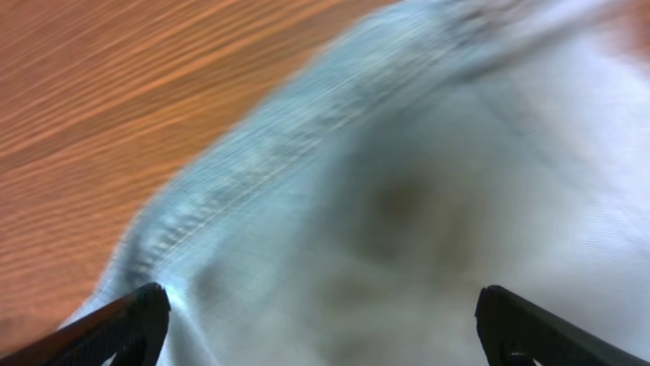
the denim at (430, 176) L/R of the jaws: right
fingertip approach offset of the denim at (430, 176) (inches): 1.6
